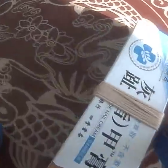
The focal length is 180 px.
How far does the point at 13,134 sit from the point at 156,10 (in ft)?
0.581

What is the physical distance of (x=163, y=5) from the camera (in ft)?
0.586

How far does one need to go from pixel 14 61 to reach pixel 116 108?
89 mm

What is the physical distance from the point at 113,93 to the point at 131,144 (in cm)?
3.0

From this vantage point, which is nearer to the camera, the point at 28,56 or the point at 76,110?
the point at 76,110

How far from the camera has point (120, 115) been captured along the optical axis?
0.326 feet

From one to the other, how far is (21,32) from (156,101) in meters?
0.126

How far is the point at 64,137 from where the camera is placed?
0.112 m

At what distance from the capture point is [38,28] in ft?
0.512

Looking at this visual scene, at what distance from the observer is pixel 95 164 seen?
3.42 inches

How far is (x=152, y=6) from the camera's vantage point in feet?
0.577

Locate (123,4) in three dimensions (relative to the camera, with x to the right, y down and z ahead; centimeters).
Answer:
(4.2, -8.2, 17.5)

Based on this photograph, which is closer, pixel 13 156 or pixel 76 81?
pixel 13 156

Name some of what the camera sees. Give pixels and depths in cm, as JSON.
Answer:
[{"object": "long white-and-blue cream box", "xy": [113, 121], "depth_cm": 9.8}]

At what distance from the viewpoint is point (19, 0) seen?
17.6cm

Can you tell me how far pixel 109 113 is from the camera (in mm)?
99

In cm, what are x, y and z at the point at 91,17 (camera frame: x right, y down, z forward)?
(0.7, -6.2, 16.4)

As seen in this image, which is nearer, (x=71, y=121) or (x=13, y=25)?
(x=71, y=121)
